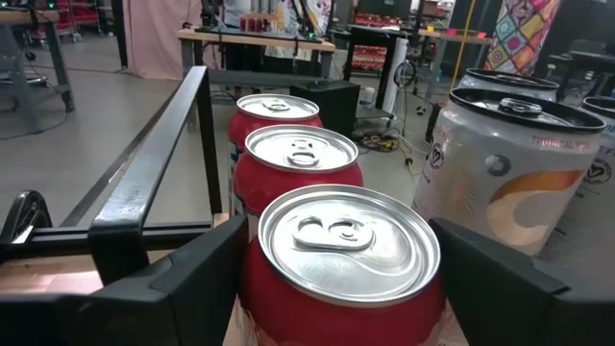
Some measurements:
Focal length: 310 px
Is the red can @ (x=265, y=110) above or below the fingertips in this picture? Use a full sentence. In the picture, the red can @ (x=265, y=110) is above the fingertips.
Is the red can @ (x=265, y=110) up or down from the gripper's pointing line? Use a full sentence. To aim directly at the red can @ (x=265, y=110), the end effector must shift, in its own frame, up.
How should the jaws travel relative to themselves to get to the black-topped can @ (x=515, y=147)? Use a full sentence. For the tool tip to get to the black-topped can @ (x=515, y=147), move it 5.8 centimetres right, 2.9 centimetres up and 0.4 centimetres forward.
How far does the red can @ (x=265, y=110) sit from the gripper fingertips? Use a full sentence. From the fingertips, the distance to the red can @ (x=265, y=110) comes to 9.8 centimetres.
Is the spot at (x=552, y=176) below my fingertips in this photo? No.
